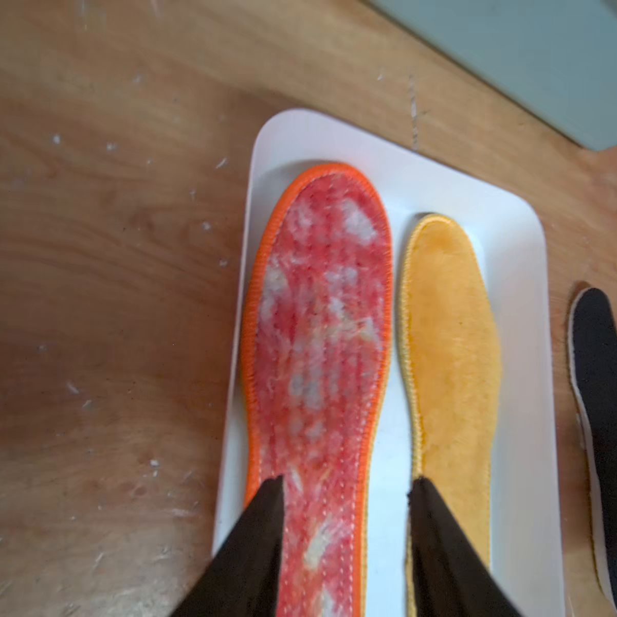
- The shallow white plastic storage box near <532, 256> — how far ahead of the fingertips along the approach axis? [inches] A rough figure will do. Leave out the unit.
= 6
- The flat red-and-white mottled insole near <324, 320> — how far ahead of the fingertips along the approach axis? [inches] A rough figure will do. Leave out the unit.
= 3
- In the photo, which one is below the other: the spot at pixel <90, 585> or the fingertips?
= the spot at pixel <90, 585>
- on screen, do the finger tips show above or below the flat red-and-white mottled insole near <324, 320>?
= below
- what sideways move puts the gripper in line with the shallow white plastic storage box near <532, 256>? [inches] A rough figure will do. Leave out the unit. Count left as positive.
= -5
